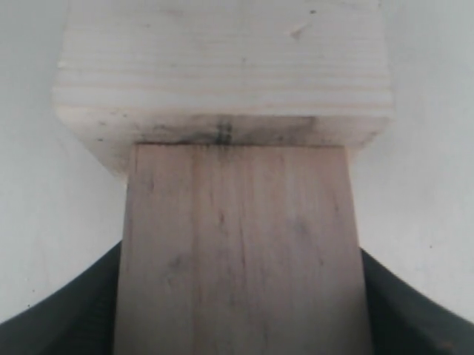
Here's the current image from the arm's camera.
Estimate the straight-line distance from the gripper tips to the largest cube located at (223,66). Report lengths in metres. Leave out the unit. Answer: 0.065
